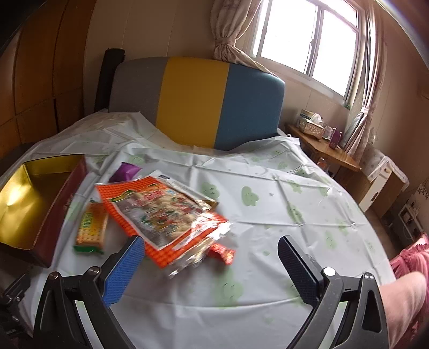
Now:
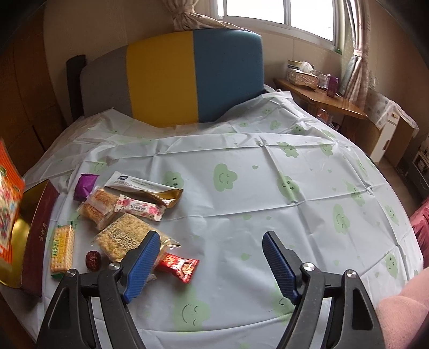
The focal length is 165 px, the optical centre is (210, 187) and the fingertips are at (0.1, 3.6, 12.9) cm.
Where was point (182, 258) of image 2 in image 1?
[224, 246]
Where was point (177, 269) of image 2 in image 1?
[221, 254]
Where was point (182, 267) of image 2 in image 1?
[224, 253]
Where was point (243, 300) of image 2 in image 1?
[266, 283]
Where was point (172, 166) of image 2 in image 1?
[209, 179]
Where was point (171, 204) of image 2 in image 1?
[211, 208]
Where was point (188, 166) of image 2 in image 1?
[222, 182]
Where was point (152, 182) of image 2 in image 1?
[191, 188]
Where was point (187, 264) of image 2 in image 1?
[227, 252]
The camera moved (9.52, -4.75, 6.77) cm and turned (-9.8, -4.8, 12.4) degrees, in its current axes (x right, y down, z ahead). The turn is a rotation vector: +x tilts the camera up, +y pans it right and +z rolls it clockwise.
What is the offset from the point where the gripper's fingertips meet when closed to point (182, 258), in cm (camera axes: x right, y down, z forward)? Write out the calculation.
Match in image 1: (224, 246)
Lens distortion: small
Without the rotation = (224, 246) rotated by (9.8, 4.8, -12.4) degrees = (246, 211)
Disparity in x = 246 - 182 = 64 px
Pixels from centre = 246 - 210 = 36 px
Depth = (focal length × move right - pixels from centre × move ahead) / disparity = (165 × 9.52 - 36 × 6.77) / 64 = (1570.8 - 243.72) / 64 = 1327.08 / 64 = 20.7 cm
Right of the camera ≈ -3.8 cm
Down from the camera ≈ 9.6 cm
From the fingertips = (right, down, depth) - fingertips = (-3.8, 9.6, 20.7) - (0.1, 3.6, 12.9) = (-3.9, 6.0, 7.8) cm
If I closed now, would that point be between the fingertips? no
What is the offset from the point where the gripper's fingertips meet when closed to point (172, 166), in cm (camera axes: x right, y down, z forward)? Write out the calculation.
Match in image 1: (209, 179)
Lens distortion: small
Without the rotation = (209, 179) rotated by (9.8, 4.8, -12.4) degrees = (218, 149)
Disparity in x = 218 - 172 = 46 px
Pixels from centre = 218 - 210 = 8 px
Depth = (focal length × move right - pixels from centre × move ahead) / disparity = (165 × 9.52 - 8 × 6.77) / 46 = (1570.8 - 54.16) / 46 = 1516.64 / 46 = 33.0 cm
Right of the camera ≈ -7.8 cm
Down from the camera ≈ -4.3 cm
From the fingertips = (right, down, depth) - fingertips = (-7.8, -4.3, 33.0) - (0.1, 3.6, 12.9) = (-7.9, -7.9, 20.1) cm
If I closed now, would that point be between the fingertips? no
